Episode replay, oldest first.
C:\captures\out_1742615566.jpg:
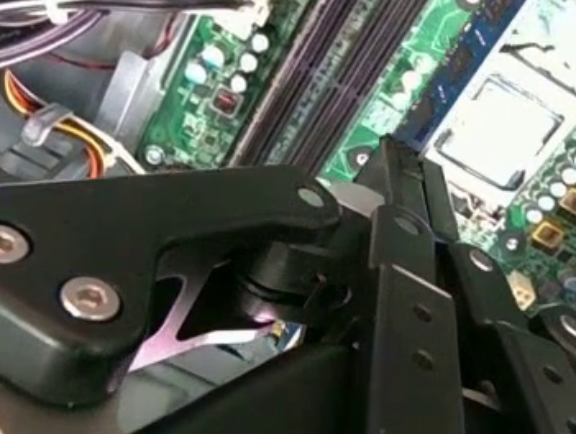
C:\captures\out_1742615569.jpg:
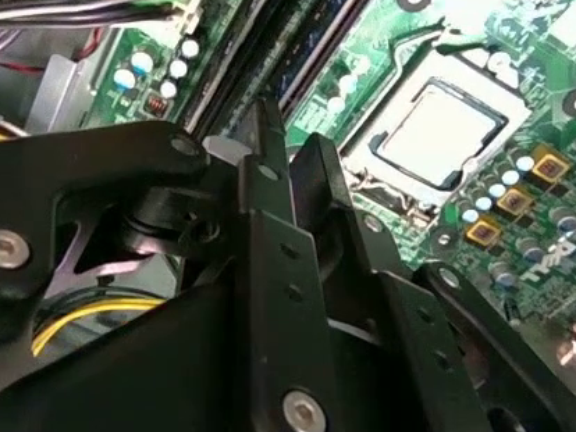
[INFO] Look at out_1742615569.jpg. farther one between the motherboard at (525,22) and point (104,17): The motherboard at (525,22)
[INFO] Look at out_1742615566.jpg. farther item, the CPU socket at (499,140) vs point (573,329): The CPU socket at (499,140)
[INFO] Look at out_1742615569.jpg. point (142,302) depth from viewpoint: 8.9 inches
